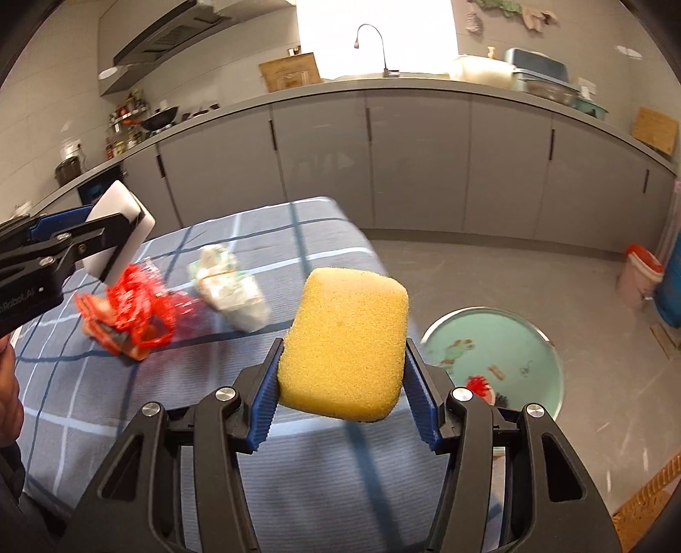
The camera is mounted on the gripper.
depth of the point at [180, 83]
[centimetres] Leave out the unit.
133

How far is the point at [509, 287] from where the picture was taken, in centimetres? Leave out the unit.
94

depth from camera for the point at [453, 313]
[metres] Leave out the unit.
0.35

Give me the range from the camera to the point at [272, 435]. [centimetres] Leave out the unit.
15

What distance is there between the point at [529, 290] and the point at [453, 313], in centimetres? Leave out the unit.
85

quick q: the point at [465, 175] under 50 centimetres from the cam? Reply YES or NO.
NO

